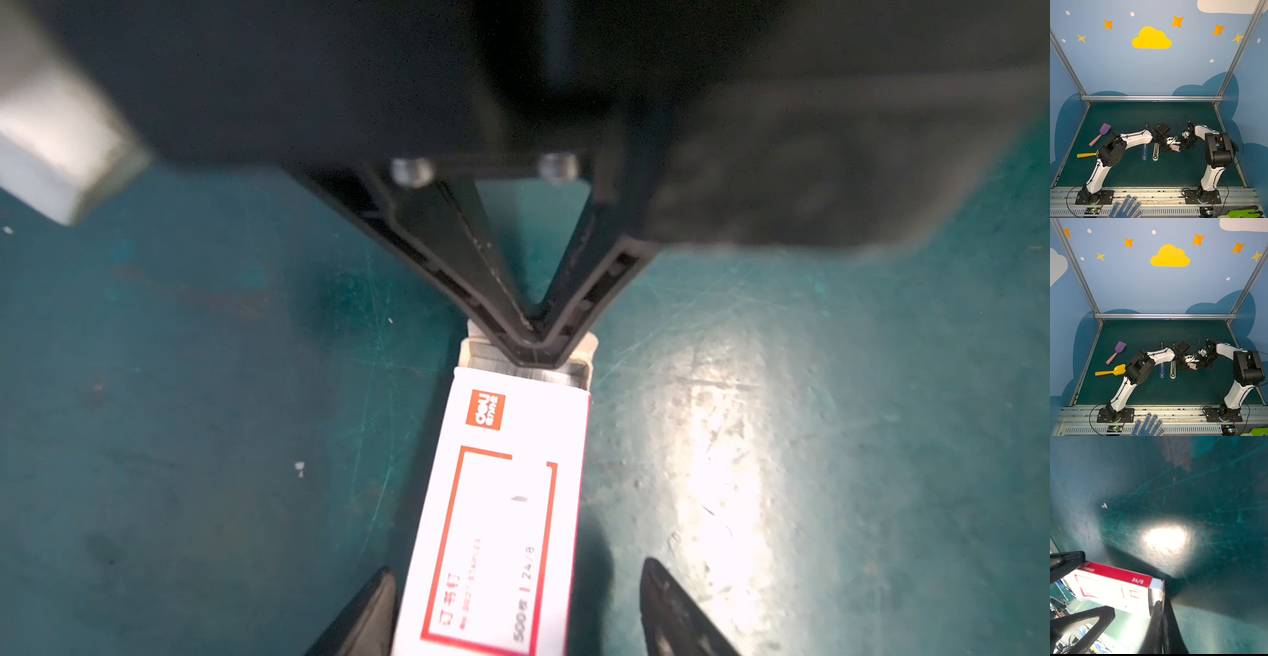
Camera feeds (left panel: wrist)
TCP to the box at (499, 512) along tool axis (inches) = 0.3
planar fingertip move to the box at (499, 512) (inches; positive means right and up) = [-0.1, 0.5]
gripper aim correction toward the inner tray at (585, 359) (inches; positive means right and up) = [0.8, 1.6]
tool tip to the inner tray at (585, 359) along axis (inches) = 1.2
